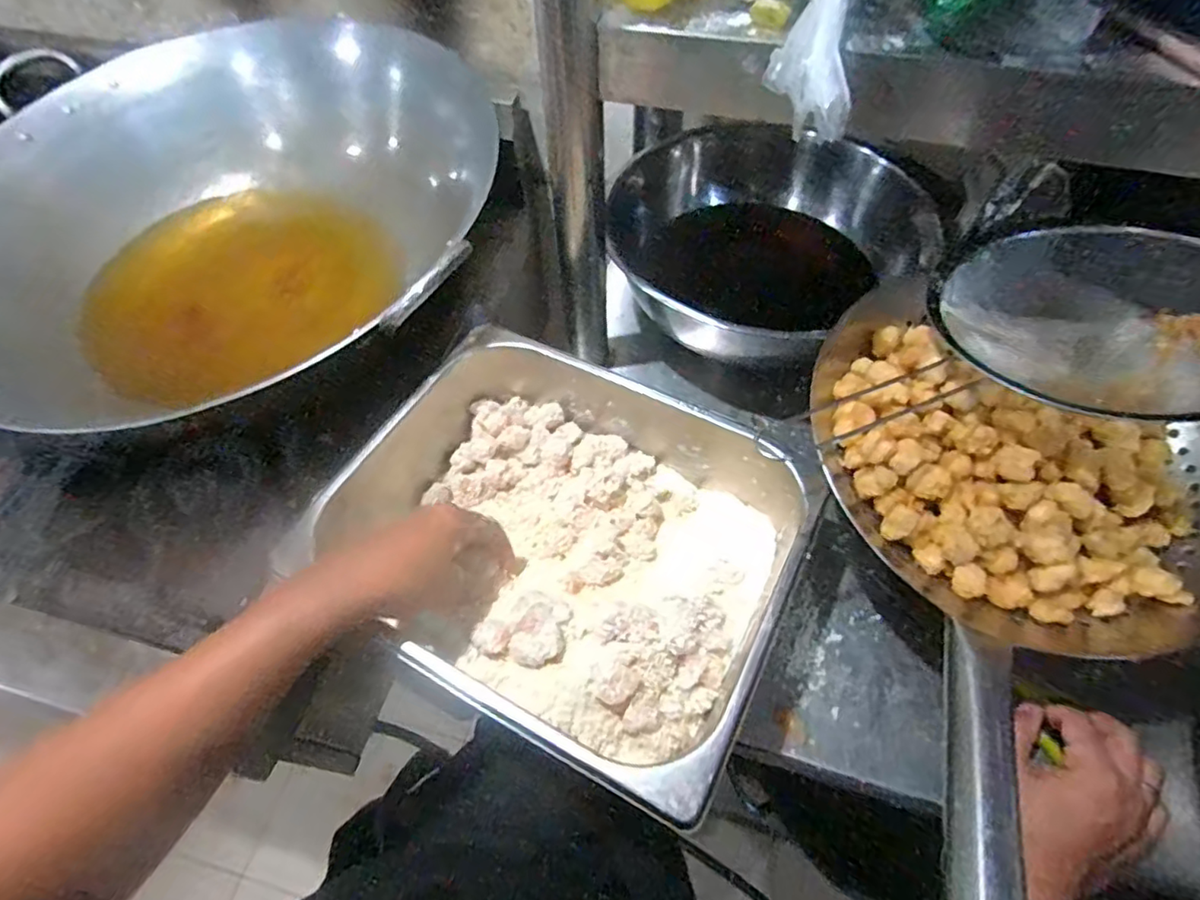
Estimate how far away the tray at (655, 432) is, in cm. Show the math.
Edge pixels: (310, 503), (732, 752)
Real size ~ 37.6 cm
Size in pixels = sqrt((732 - 310)**2 + (752 - 503)**2) = 490 px
Focal length ~ 600 px
Depth = focal length * real size / size in pixels = 600 * 37.6 / 490 = 46.0 cm
